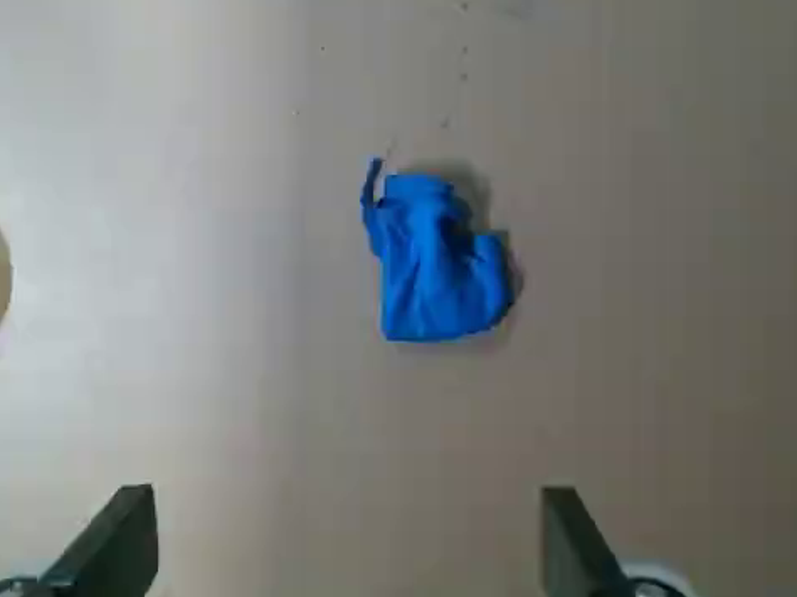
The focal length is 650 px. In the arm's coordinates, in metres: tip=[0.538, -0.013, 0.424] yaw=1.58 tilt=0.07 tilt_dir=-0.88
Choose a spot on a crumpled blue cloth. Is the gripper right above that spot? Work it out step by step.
Crumpled blue cloth: at (434, 259)
Going straight down, the gripper lands at: (404, 255)
Offset right in the image ≈ 0.025 m
Offset up in the image ≈ -0.001 m
Image right, in the arm's axes = (cos(yaw), sin(yaw)) = (cos(1.58), sin(1.58)) = (-0.009, 1.000)
Image up, in the arm's axes = (-sin(yaw), cos(yaw)) = (-1.000, -0.009)
Move = offset right × image right + offset up × image up = 0.025 × (-0.009, 1.000) + (-0.001) × (-1.000, -0.009) = (0.001, 0.025) m
Goal = tip + move = (0.538, -0.013) + (0.001, 0.025) = (0.539, 0.012) m
Length of the move = √(0.001² + 0.025²) = 0.025 m
Lined up (within 0.02 m)? 0.025 ≥ 0.02, so no
